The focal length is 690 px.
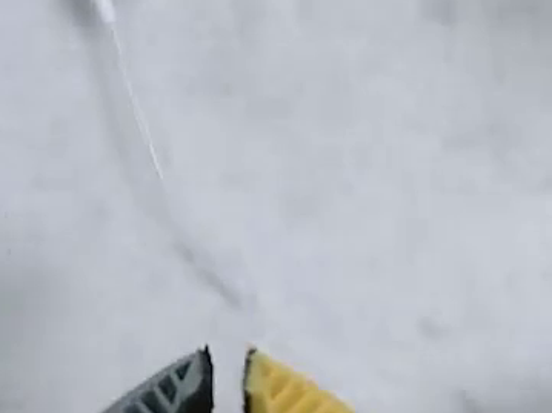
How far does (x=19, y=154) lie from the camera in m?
0.209

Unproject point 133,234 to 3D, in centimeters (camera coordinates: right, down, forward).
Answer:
(-4.5, 0.9, 21.6)

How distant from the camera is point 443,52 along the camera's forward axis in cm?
19.8

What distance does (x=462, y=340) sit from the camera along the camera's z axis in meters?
0.223

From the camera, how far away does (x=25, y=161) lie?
8.27 inches

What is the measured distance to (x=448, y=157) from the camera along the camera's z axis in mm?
207

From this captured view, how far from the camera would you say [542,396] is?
0.228 metres

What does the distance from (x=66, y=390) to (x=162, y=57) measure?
11.6cm

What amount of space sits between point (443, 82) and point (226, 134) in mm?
63

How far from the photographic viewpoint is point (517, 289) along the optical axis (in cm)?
21.7

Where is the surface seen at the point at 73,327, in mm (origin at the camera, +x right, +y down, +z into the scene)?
(-67, 40, 225)

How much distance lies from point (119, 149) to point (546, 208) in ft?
0.422

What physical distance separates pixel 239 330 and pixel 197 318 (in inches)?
0.56

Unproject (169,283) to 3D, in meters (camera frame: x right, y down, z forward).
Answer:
(-0.034, 0.025, 0.220)

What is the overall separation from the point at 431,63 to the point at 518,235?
59 mm

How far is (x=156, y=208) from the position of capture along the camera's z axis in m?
0.213

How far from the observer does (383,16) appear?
7.72 inches

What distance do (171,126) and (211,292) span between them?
54 mm
